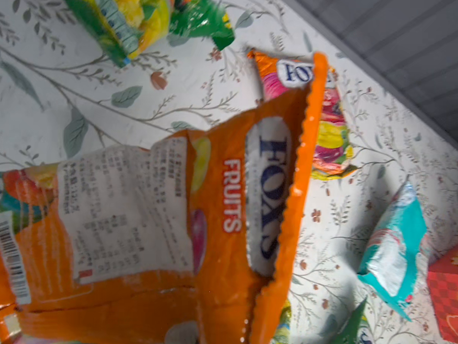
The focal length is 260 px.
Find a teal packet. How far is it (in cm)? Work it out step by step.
Position in the image: (395, 257)
Edge pixels: (382, 300), (416, 196)
Size in the image = sqrt((416 - 382)**2 + (300 - 196)**2) = 109 px
Physical size ~ 13.7 cm
Depth = focal length * physical size / size in the image = 260 * 13.7 / 109 = 32.7 cm
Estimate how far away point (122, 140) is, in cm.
22.2
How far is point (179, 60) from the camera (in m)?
0.26
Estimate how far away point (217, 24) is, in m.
0.23
